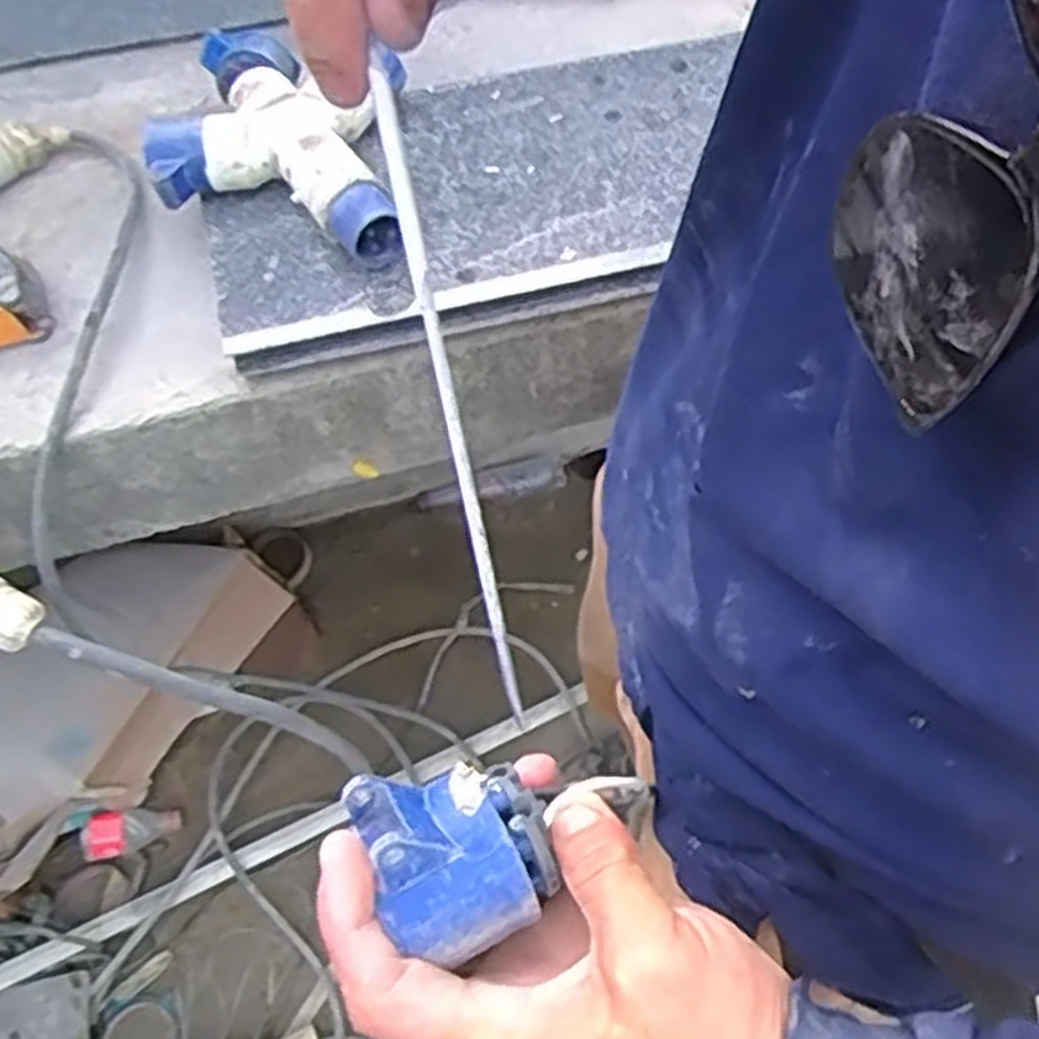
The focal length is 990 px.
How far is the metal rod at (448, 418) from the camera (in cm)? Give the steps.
Edges: (373, 58), (515, 720)
True size ≈ 16.5 cm
Size in the image = √((515 − 373)² + (720 − 58)²) = 677 px
Depth = focal length × true size / size in the image = 990 × 16.5 / 677 = 24.1 cm
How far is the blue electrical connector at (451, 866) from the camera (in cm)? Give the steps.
Edges: (341, 802), (546, 804)
True size ≈ 5.7 cm
Size in the image = √((546 − 341)² + (804 − 802)²) = 205 px
Depth = focal length × true size / size in the image = 990 × 5.7 / 205 = 27.5 cm
